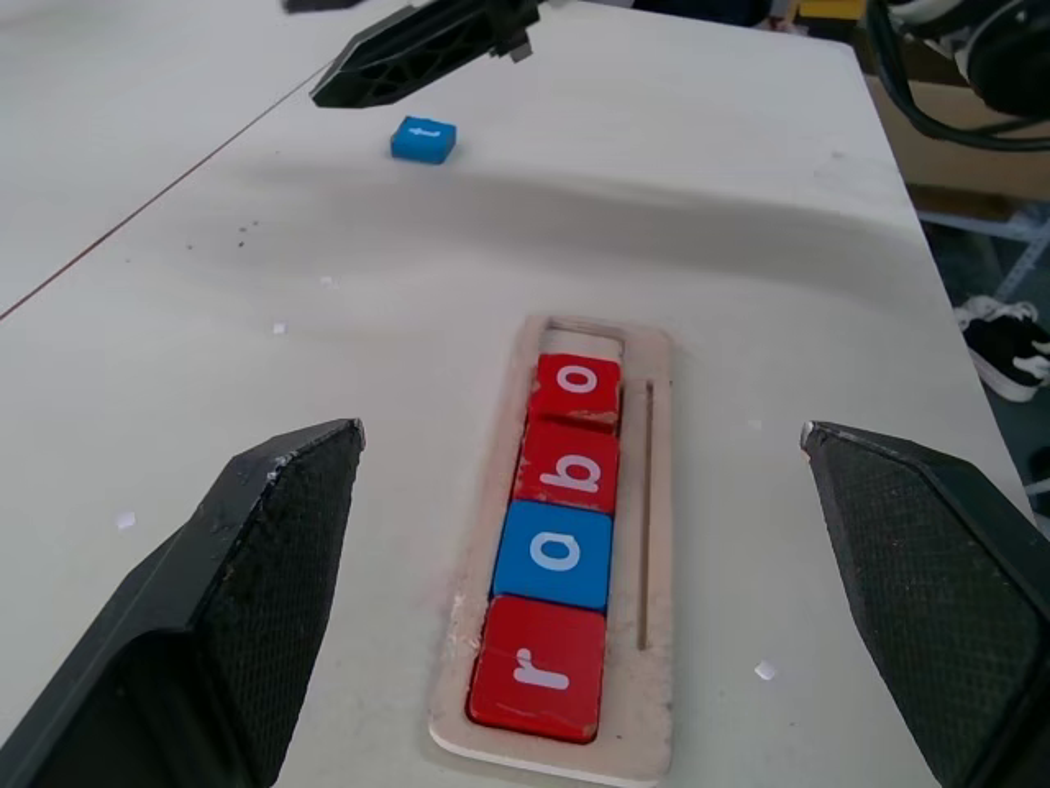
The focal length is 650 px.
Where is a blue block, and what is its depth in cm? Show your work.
Pixel: (424, 137)
Opposite edges: (393, 135), (453, 145)
Span in the image = √((453 - 393)² + (145 - 135)²) = 61 px
Physical span ≈ 3.3 cm
Distance from the camera = focal length × physical span / span in the image = 650 × 3.3 / 61 = 35.2 cm
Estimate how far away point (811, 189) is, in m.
0.39
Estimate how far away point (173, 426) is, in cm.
21.1
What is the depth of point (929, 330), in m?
0.30
